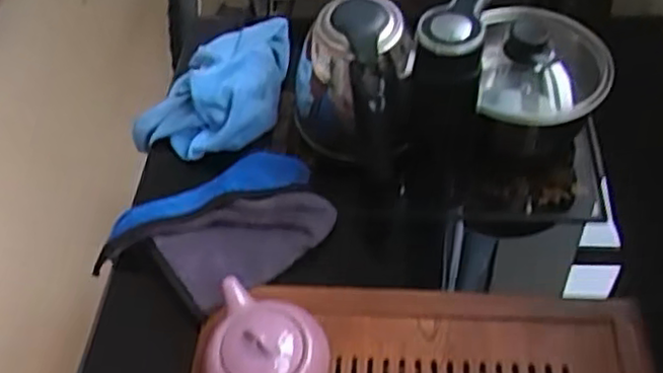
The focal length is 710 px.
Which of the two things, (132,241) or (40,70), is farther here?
(40,70)

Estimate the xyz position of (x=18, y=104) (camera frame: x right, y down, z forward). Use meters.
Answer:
(-0.775, -0.202, 1.759)

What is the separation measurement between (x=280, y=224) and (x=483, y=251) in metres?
0.261

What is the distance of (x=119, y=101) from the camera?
72.96 inches

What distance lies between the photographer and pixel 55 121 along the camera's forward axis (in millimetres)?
1759

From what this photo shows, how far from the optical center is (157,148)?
79.7 cm

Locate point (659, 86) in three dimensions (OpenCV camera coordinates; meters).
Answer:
(0.380, -0.116, 0.823)

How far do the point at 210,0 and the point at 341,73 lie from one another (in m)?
0.686

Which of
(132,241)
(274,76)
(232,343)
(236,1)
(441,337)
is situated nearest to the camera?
(232,343)

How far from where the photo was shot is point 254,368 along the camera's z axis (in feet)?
1.813

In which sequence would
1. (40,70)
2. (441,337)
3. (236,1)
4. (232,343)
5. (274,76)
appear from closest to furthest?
(232,343)
(441,337)
(274,76)
(236,1)
(40,70)

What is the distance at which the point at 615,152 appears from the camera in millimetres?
864

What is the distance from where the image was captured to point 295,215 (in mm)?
685

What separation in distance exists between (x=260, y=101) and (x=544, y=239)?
0.357 m

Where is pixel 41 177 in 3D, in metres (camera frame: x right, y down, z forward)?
(-0.674, -0.020, 1.647)

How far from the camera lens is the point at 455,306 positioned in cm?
63.9

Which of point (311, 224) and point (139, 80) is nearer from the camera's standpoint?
point (311, 224)

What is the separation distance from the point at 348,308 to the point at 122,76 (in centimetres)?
144.6

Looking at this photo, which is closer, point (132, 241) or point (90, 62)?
point (132, 241)

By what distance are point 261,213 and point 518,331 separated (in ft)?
0.859

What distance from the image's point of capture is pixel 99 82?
188.0 cm

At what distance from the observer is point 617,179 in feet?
2.864

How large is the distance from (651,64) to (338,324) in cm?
48.3
